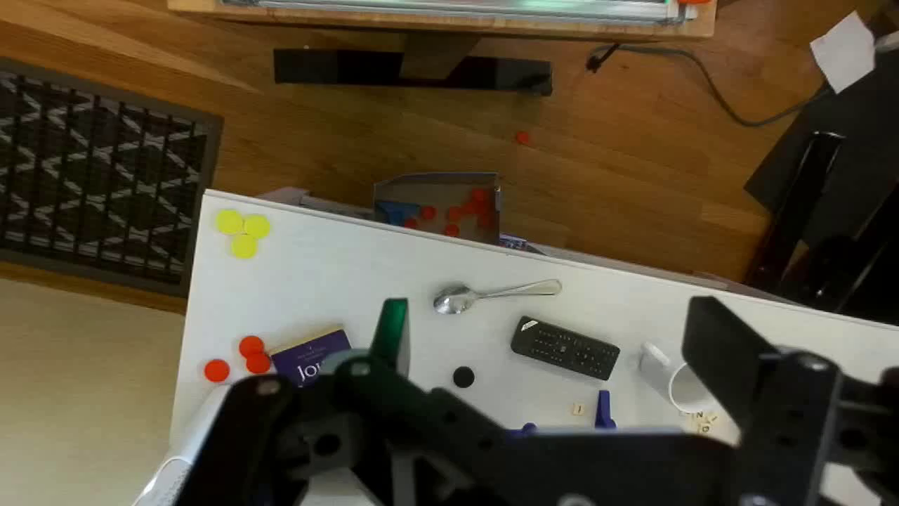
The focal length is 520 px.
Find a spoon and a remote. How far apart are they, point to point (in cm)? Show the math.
Spoon: at (457, 300), depth ≈ 71.8 cm
Remote: at (565, 350), depth ≈ 75.4 cm
Gap in the image plane ≈ 17.5 cm
Depth gap = 75.4 - 71.8 = 3.6 cm
Straight-line distance = √(gap in the image plane² + depth gap²) = √(17.5² + 3.6²) = 17.9 cm
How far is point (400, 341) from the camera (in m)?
0.134
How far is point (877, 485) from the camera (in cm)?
11.3
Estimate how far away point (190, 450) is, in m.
0.615
